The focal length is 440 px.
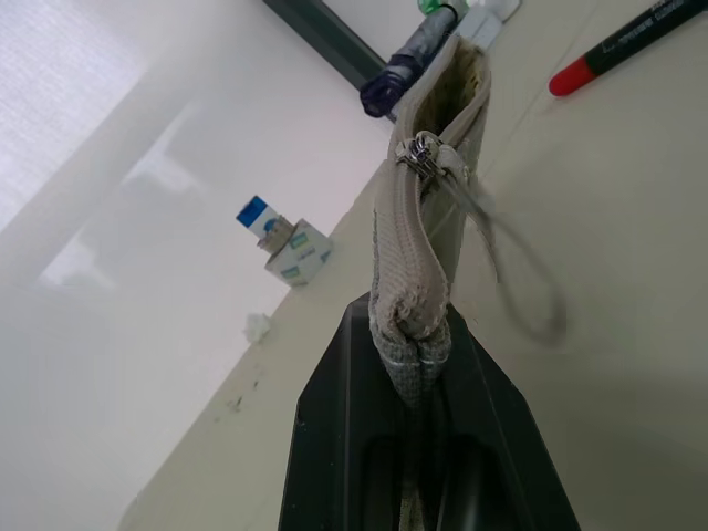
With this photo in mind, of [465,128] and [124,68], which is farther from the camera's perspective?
[124,68]

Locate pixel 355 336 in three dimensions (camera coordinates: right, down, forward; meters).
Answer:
(0.001, 0.011, 0.070)

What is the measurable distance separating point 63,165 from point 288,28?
0.47m

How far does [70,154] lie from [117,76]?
15.8 cm

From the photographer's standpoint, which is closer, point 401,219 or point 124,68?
point 401,219

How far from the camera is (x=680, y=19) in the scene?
0.848ft

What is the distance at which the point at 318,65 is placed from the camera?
2.771 feet

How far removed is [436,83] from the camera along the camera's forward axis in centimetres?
11.8

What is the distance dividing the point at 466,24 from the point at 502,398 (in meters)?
0.69

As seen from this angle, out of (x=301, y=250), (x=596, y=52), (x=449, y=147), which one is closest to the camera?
(x=449, y=147)

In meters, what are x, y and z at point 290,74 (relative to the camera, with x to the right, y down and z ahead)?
(-0.117, -0.371, 0.830)

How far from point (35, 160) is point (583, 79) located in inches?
32.25

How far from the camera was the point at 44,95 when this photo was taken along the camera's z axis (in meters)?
0.73

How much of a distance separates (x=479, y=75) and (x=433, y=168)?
0.05m

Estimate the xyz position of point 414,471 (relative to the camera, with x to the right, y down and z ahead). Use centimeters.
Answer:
(1.0, 3.1, 6.6)

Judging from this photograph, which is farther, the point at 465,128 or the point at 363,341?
the point at 465,128

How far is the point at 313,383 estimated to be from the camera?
0.210 ft

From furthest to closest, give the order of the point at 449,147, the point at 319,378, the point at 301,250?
the point at 301,250, the point at 449,147, the point at 319,378

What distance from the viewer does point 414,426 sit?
0.213ft

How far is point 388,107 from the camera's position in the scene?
1.906 ft

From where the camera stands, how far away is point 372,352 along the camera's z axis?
0.07 metres

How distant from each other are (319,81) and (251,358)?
0.55 m

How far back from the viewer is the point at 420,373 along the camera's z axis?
64 millimetres
